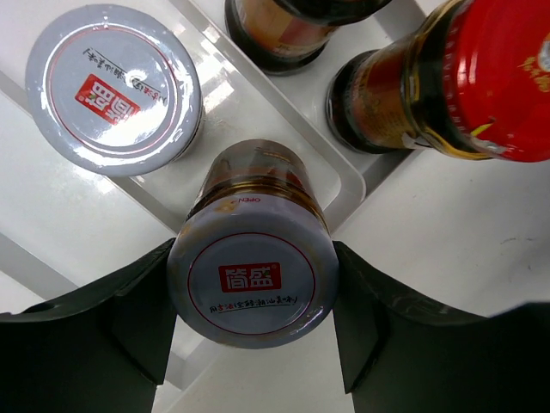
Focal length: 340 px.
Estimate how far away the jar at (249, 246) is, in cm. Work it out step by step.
Real size ≈ 5.7 cm
Endpoints: (168, 274), (324, 222)
Size in pixels = √((324 − 168)² + (274 − 222)²) = 164 px
Depth = focal length × real size ÷ size in pixels = 340 × 5.7 ÷ 164 = 11.8 cm
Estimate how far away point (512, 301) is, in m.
0.300
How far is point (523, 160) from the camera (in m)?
0.116
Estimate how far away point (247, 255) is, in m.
0.112
